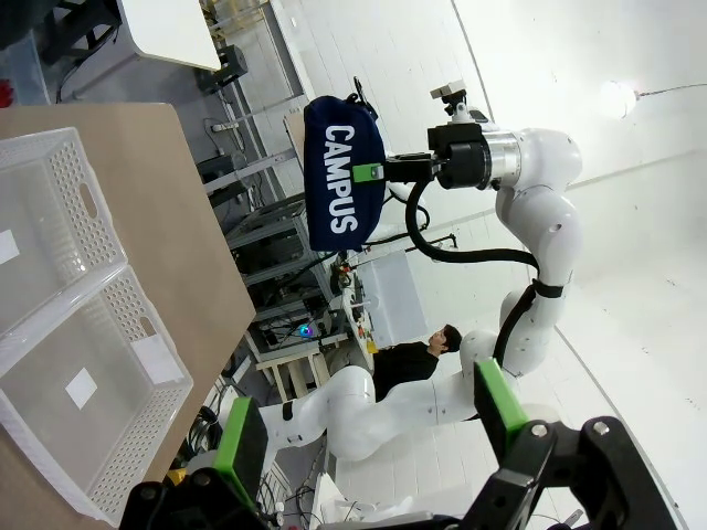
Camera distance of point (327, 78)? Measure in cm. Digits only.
335.6

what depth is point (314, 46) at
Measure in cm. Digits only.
324.6

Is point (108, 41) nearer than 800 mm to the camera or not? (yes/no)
No.

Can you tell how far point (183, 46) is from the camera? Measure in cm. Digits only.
96.3

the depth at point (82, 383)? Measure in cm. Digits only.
46.7

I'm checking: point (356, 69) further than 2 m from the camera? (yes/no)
Yes.

